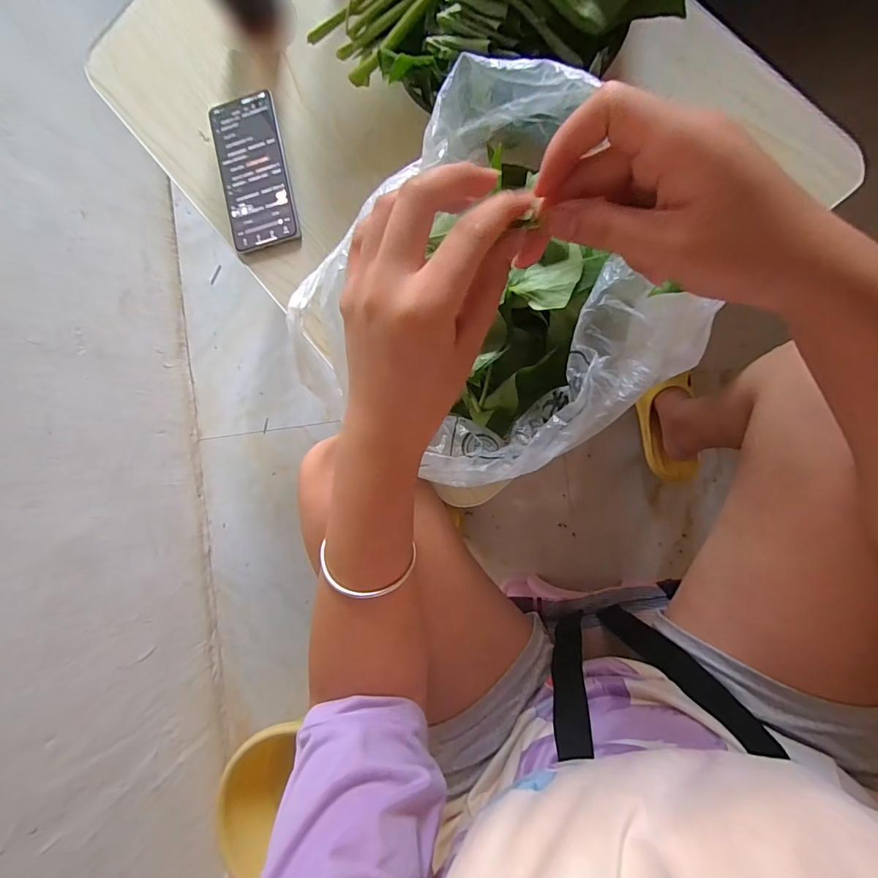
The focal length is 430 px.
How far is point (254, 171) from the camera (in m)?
0.460
